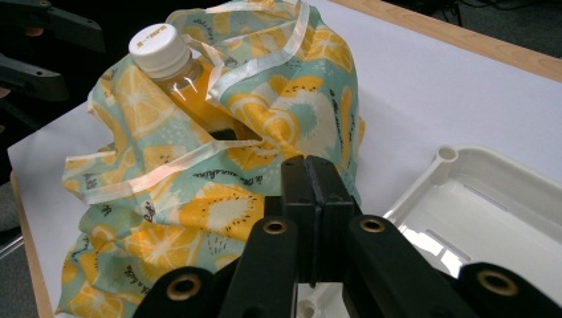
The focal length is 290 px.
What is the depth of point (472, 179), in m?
0.25
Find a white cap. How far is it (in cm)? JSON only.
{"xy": [161, 53], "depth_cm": 15.7}
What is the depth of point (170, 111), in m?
0.16
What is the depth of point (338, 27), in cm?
41.5
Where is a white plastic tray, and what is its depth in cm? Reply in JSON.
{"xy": [476, 213], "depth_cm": 23.6}
